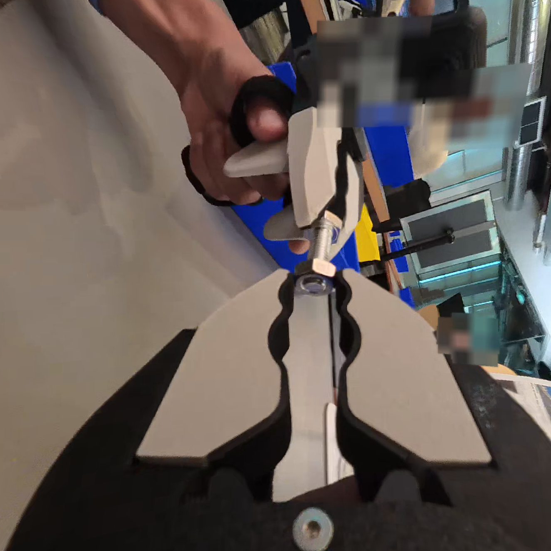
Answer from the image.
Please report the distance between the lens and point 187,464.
6.2 centimeters.

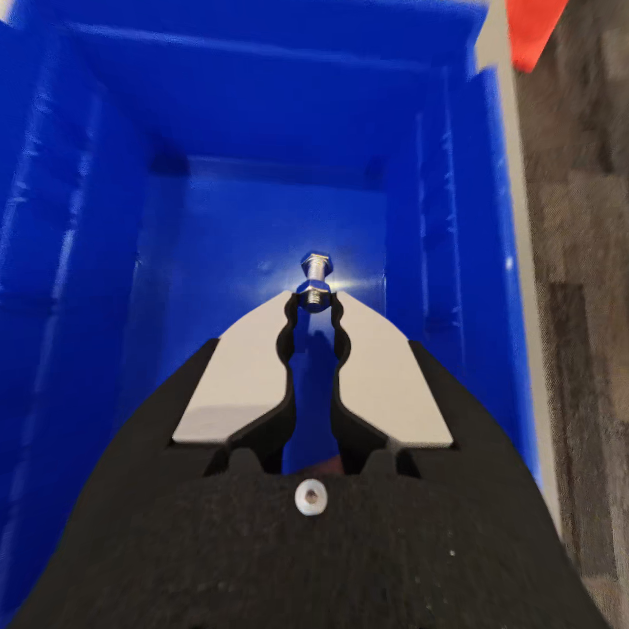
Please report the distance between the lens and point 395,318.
18.2 centimeters.

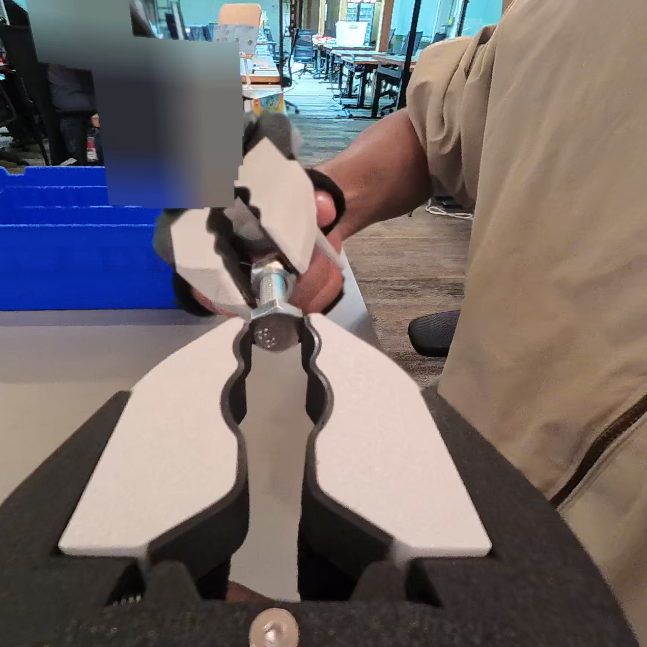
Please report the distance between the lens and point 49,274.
39.7 centimeters.

